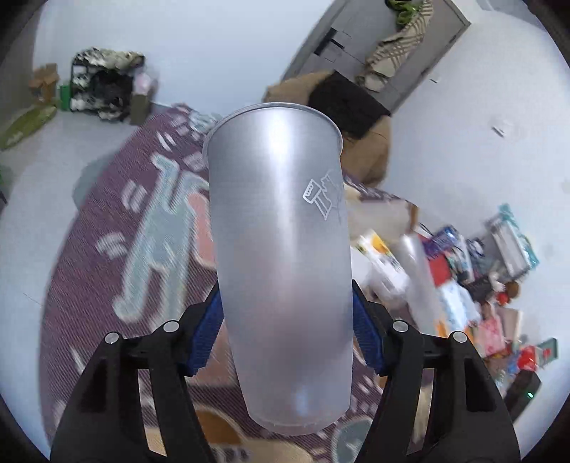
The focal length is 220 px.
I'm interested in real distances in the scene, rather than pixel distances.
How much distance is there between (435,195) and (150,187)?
4.308ft

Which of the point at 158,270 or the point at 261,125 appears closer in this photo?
the point at 261,125

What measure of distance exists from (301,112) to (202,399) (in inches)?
9.51

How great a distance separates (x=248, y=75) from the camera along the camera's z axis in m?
1.234

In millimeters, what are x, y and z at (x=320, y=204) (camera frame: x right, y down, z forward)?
(15, -10, 90)

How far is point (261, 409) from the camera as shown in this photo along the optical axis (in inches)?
3.24

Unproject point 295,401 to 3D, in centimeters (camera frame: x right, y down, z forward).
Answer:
(0.5, 8.0, 7.8)

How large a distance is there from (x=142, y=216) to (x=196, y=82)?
1515 millimetres

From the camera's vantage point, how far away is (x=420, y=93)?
47.04 inches

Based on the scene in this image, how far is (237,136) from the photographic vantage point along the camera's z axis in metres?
0.093

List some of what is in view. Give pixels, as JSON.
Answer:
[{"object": "pale floor", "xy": [89, 142]}]

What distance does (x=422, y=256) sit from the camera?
362 millimetres

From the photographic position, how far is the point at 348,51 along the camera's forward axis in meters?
1.080

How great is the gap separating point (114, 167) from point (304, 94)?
796mm

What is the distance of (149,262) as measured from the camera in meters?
0.201

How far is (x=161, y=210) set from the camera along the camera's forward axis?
0.785ft

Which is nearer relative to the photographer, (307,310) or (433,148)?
(307,310)

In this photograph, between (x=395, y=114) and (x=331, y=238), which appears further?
(x=395, y=114)
